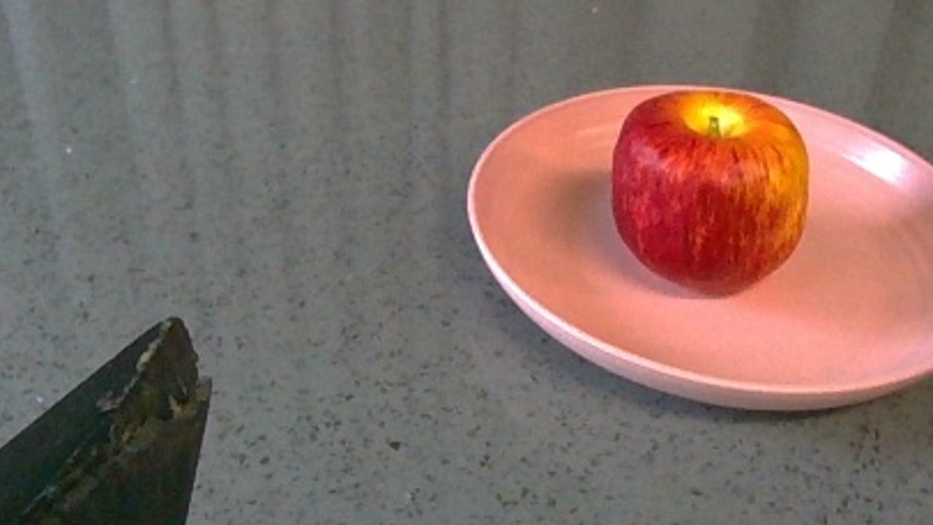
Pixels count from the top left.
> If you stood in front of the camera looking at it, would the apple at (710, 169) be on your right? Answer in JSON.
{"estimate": "no"}
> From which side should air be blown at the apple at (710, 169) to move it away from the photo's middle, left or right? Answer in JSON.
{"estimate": "left"}
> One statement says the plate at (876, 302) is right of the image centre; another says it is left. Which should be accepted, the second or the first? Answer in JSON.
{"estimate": "the first"}
